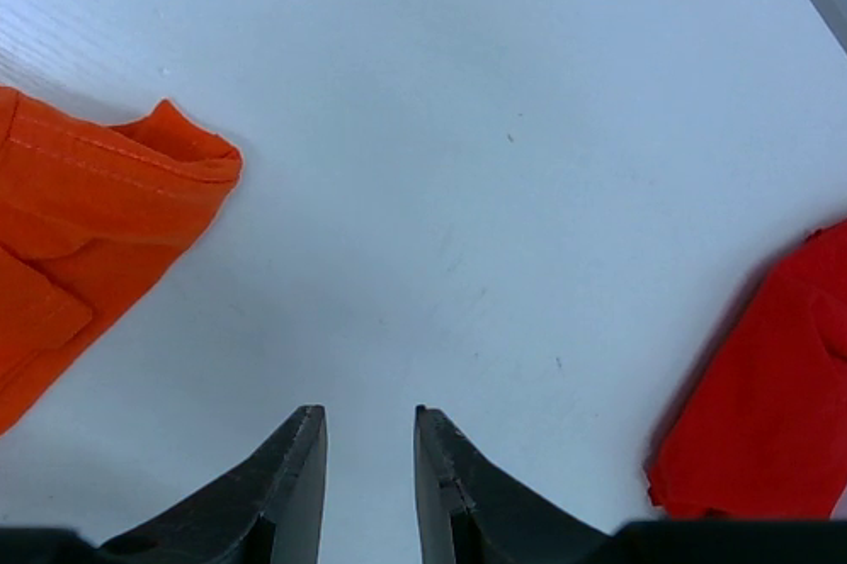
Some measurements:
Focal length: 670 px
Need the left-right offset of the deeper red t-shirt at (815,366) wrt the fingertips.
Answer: right: 9.7 inches
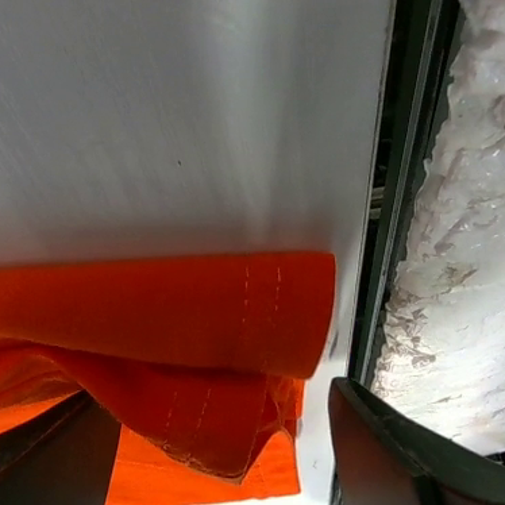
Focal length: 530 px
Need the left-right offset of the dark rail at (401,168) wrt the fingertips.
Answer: right: 1.3 inches
